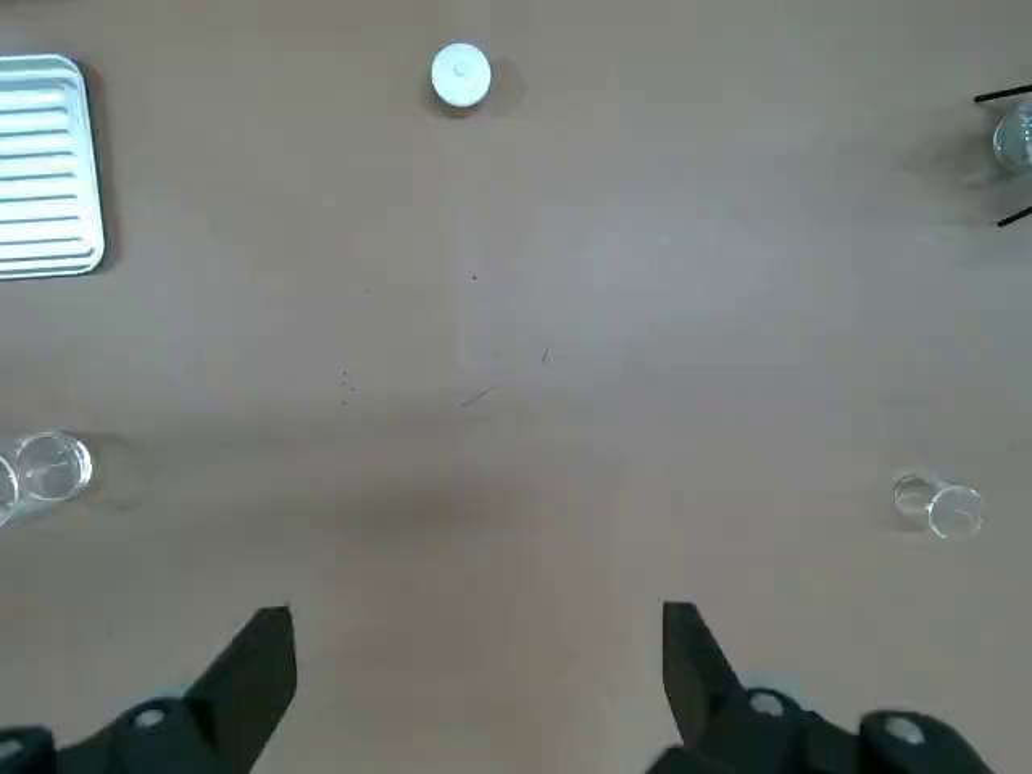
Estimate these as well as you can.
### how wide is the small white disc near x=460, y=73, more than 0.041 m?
Yes

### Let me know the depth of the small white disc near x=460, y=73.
0.539 m

